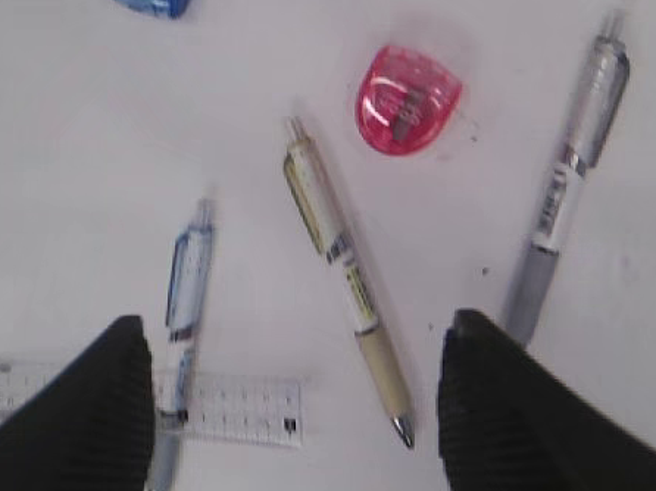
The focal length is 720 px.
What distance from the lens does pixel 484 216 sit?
303 mm

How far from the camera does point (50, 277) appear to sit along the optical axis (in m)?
0.34

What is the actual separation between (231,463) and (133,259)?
4.19 inches

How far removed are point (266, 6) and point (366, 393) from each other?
0.572 ft

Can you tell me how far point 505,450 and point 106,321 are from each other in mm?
278

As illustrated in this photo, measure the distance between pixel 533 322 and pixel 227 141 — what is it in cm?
14.9

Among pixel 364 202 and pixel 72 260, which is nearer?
pixel 364 202

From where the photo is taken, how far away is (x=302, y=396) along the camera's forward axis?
1.096ft

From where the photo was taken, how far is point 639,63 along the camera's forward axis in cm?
28.2

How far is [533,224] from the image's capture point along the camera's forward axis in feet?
0.99

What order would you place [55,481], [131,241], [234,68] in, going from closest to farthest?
[55,481], [234,68], [131,241]

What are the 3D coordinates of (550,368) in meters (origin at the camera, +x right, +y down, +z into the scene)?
(0.094, 0.051, 0.315)

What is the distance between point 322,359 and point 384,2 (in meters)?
0.16

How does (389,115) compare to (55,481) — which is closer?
(55,481)

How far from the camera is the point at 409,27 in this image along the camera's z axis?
28.9 cm

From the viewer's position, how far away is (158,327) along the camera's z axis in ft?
1.10

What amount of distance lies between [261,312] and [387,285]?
2.30 inches

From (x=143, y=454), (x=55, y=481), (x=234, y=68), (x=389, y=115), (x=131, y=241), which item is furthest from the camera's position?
(x=131, y=241)

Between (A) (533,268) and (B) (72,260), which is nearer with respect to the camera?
(A) (533,268)

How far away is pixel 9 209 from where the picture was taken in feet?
1.09

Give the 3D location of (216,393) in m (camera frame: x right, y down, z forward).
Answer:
(-0.051, 0.067, 0.336)

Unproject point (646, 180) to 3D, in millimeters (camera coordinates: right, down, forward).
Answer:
(126, -26, 291)

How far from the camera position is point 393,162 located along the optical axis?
0.30 metres
